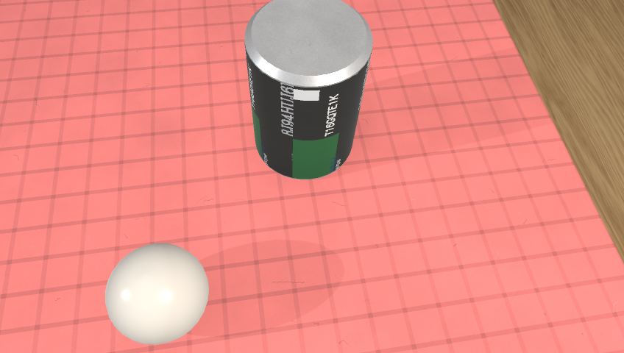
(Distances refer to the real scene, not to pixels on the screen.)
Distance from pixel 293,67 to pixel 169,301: 5.6 inches
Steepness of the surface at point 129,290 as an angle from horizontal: 23 deg
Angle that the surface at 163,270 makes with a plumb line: 68 deg
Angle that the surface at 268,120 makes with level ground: 90 deg
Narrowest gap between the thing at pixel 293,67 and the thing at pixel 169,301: 3.4 inches
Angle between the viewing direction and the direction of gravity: 30 deg
